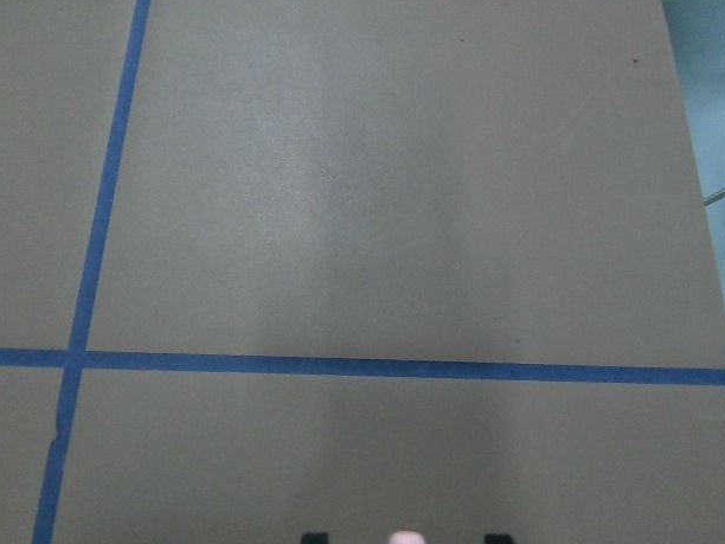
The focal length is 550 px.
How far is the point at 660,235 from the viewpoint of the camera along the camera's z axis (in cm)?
37.4

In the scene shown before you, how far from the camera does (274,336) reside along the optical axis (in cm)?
32.9

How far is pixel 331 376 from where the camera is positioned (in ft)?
1.065

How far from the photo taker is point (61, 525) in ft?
0.944

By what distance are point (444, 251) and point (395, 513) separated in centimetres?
16.0

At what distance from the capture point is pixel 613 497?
317 millimetres

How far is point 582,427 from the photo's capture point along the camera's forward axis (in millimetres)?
328

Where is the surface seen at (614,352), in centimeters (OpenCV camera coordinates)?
(15.8, 5.1, 34.4)

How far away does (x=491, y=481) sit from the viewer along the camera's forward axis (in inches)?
12.35

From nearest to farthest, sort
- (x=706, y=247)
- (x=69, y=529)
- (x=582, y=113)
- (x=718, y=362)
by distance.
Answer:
(x=69, y=529)
(x=718, y=362)
(x=706, y=247)
(x=582, y=113)

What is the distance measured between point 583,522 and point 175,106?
1.194 feet

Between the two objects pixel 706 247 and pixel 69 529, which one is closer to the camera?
pixel 69 529

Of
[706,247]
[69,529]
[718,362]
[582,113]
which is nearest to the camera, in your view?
[69,529]

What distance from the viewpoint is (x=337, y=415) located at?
0.318m

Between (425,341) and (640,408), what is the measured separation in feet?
0.448

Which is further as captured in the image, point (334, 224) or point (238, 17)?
point (238, 17)

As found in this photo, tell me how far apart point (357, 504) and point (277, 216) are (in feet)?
0.589

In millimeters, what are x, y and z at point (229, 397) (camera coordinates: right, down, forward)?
(-77, 72, 316)

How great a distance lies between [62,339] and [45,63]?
0.645 ft

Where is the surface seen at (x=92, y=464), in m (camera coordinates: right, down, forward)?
(-0.147, 0.105, 0.299)

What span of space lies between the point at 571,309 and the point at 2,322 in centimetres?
34.5

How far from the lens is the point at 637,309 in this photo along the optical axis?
35.5cm

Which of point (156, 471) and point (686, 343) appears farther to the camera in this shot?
point (686, 343)
